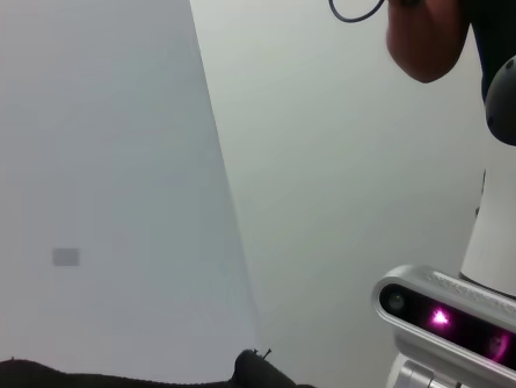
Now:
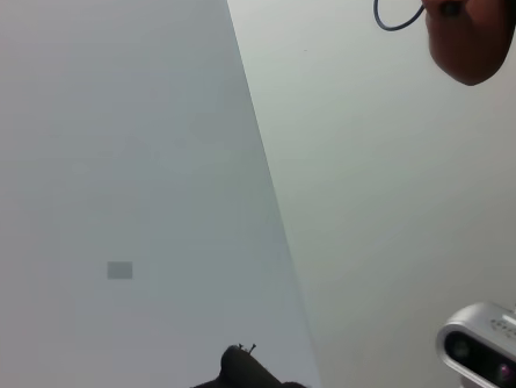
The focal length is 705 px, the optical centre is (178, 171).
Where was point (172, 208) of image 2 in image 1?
[121, 194]
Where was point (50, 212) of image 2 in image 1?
out of view
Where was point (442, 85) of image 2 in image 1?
[392, 80]
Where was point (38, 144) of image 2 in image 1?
out of view
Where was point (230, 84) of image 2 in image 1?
[185, 68]
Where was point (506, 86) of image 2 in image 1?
[453, 84]
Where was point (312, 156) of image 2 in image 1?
[262, 146]
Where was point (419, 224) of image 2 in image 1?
[364, 218]
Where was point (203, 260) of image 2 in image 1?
[152, 249]
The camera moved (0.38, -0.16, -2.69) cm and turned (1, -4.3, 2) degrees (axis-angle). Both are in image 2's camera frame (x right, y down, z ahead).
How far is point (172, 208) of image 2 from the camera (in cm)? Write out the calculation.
In image 1: (121, 194)
Lens distortion: small
With the camera's turn undone = (121, 194) rotated by (-1, 4.3, -2) degrees = (175, 207)
Disparity in x = 175 - 172 = 3 px, too small to triangulate
Depth ≈ 83.9 cm
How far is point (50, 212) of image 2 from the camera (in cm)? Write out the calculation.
In image 1: out of view, so can't triangulate
Depth ≈ 84.2 cm
